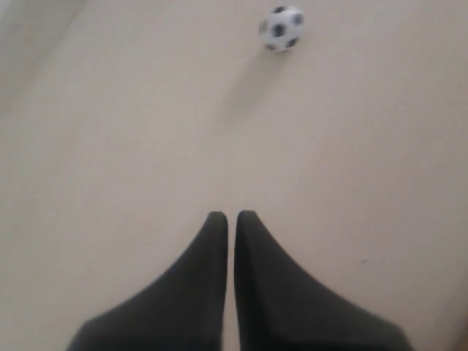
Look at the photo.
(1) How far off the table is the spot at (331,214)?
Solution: 0.0 inches
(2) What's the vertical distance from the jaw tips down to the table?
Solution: 7.0 inches
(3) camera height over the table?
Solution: 11.6 inches
